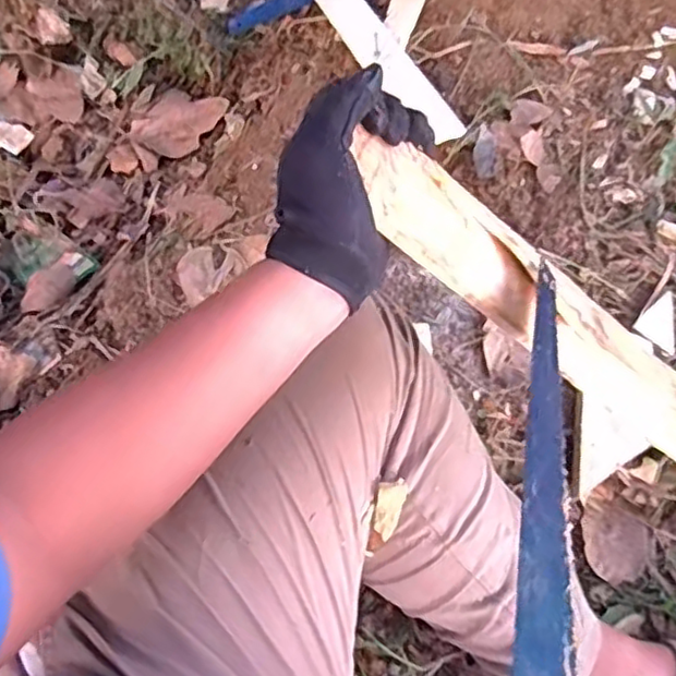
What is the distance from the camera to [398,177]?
1.535 feet

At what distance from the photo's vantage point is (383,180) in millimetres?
454

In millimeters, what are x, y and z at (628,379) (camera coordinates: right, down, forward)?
(233, 34, 579)

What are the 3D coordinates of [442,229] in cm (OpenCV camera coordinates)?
(7.0, -7.4, 48.1)

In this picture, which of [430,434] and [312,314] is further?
[430,434]

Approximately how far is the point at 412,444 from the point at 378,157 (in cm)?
22.7

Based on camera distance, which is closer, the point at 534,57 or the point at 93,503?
the point at 93,503

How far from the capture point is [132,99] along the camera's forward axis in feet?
3.444

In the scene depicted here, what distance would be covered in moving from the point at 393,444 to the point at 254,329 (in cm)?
18.8

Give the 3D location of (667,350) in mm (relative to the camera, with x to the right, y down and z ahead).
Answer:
(378, 15, 826)

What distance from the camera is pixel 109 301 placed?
796 mm

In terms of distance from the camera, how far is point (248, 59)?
104.1 centimetres

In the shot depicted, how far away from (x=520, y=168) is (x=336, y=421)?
18.79 inches

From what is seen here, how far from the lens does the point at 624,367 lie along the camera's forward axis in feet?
1.896

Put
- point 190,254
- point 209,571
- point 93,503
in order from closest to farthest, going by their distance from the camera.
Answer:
point 93,503
point 209,571
point 190,254

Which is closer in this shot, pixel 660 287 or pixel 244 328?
pixel 244 328

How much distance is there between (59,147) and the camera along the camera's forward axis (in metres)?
1.021

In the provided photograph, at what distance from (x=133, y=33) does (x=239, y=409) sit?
85.3cm

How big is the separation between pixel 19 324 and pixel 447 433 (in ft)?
1.839

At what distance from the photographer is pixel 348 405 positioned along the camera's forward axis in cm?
53.7

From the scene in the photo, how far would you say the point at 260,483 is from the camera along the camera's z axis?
50.1 centimetres

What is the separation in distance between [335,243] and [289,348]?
7.1 centimetres

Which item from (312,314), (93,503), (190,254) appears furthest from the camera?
(190,254)
